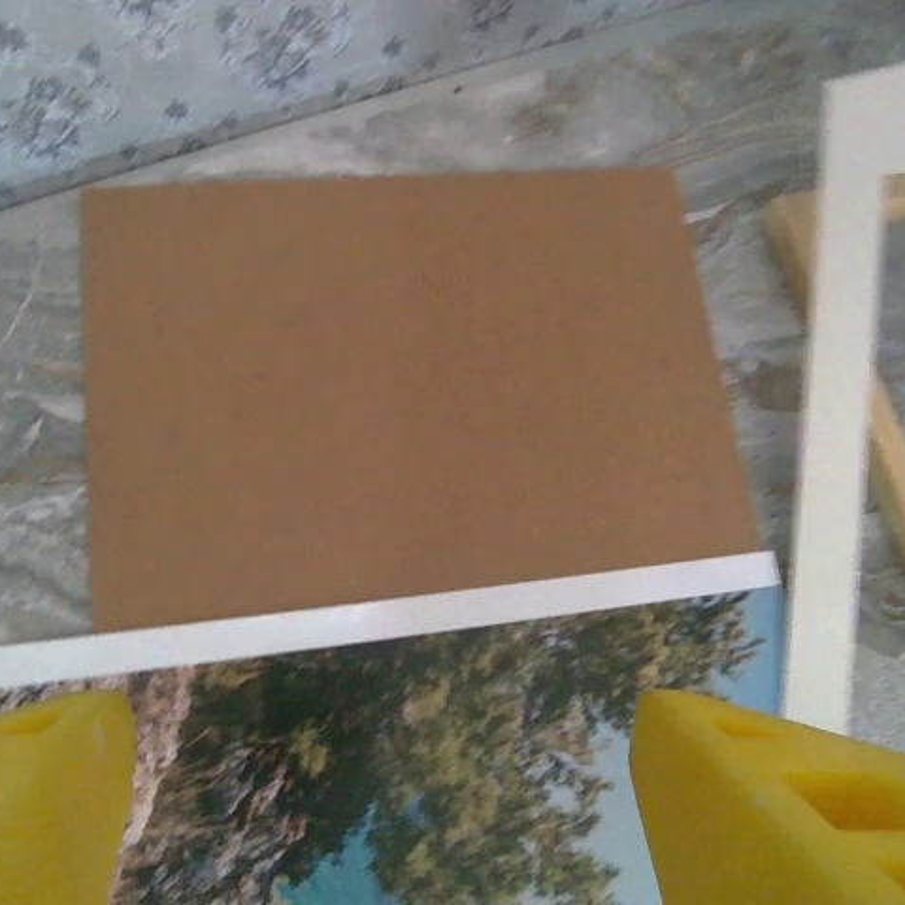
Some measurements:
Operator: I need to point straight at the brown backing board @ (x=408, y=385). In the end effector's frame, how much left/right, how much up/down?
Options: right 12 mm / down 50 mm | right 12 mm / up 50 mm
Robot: right 12 mm / down 50 mm
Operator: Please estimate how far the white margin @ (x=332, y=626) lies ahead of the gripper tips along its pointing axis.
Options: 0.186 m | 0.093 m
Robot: 0.186 m
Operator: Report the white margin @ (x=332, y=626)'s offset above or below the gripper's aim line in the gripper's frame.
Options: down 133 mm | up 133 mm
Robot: down 133 mm
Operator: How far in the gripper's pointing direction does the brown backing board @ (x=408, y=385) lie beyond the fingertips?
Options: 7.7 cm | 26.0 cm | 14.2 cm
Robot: 26.0 cm
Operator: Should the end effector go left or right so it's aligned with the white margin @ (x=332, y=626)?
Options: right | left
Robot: left
